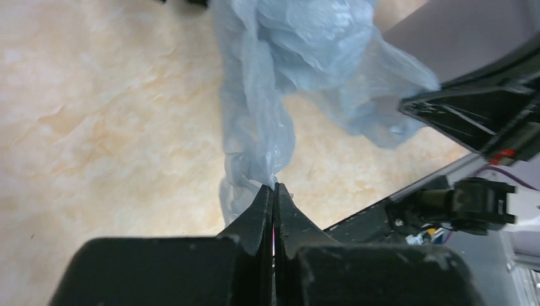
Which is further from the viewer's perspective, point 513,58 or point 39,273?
point 39,273

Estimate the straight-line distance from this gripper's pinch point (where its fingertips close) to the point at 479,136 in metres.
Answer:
0.20

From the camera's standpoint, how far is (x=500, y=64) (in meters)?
0.21

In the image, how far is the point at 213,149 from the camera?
1.227 ft

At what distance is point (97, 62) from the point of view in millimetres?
321

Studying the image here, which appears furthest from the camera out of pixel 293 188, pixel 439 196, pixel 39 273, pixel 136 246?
pixel 439 196

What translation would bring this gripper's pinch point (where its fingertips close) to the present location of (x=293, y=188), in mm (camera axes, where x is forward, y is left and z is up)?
(277, -30, -35)

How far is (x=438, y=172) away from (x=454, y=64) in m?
0.29

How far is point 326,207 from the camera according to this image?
17.74 inches

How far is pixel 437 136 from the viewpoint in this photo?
61.6 cm

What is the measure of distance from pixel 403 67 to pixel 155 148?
289mm

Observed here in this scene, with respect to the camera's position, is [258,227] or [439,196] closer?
[258,227]

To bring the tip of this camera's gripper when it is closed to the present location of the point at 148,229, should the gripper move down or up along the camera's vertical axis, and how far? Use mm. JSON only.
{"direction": "down", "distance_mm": 72}

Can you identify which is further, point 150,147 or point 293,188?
point 293,188

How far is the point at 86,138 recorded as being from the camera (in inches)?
12.09

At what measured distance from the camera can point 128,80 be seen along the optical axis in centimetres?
33.5

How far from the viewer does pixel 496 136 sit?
0.22 metres

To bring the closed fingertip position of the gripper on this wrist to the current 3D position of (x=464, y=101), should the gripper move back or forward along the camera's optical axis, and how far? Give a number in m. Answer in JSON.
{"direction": "forward", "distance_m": 0.076}

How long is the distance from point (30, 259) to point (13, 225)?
0.123 ft

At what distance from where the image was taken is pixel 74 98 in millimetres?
306

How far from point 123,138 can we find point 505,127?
378mm

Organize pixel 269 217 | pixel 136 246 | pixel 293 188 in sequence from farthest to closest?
pixel 293 188 → pixel 269 217 → pixel 136 246

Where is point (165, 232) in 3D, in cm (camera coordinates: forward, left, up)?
(33.5, 13.3, -9.7)

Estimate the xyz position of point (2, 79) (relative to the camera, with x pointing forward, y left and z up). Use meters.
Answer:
(0.280, 0.279, 0.076)

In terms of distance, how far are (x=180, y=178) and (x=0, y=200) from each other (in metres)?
0.17

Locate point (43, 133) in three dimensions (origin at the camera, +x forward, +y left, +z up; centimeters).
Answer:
(29.0, 24.6, 2.1)

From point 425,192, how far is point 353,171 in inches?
6.33
